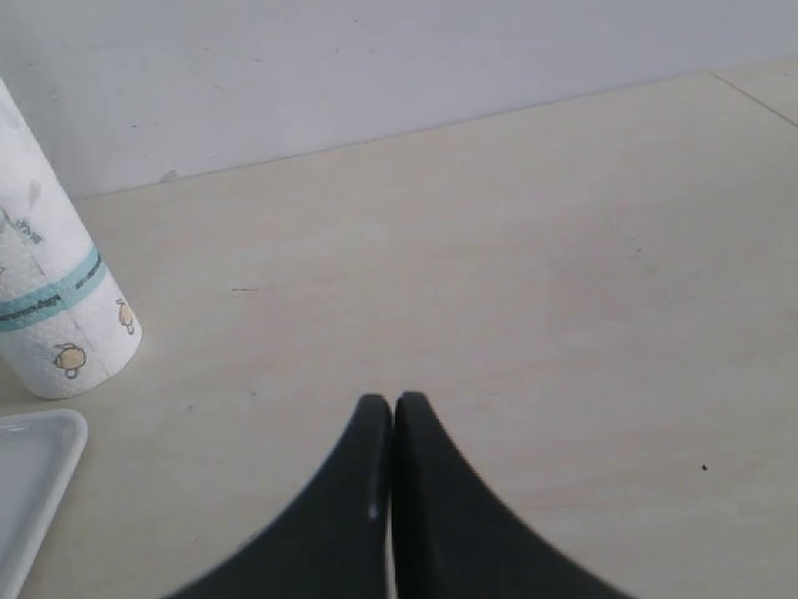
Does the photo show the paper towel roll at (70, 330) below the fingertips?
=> No.
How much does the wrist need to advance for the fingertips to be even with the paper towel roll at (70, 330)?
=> ~0.261 metres.
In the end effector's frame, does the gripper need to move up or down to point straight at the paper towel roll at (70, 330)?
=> Down.
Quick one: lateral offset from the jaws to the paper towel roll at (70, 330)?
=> Left: 0.205 metres.
